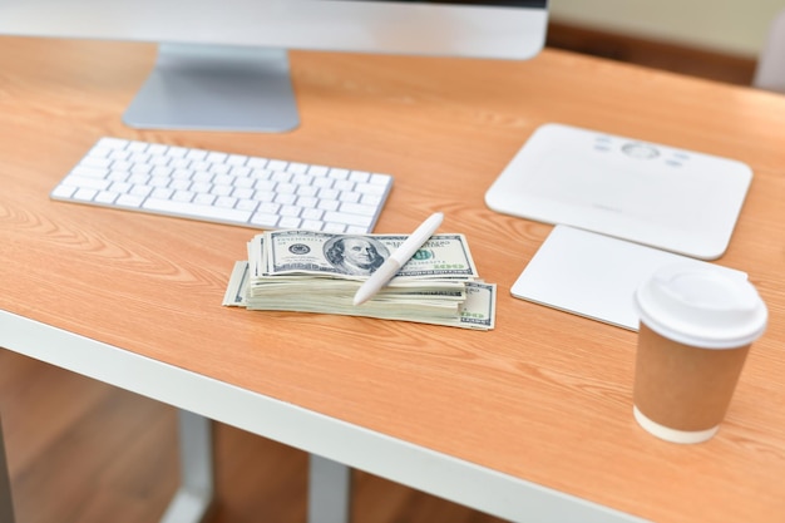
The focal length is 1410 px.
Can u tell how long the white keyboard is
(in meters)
0.27
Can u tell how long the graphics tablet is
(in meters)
0.21
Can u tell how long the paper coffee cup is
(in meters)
0.12
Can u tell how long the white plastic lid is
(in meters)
0.09
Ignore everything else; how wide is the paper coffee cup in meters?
0.07
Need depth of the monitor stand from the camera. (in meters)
1.41
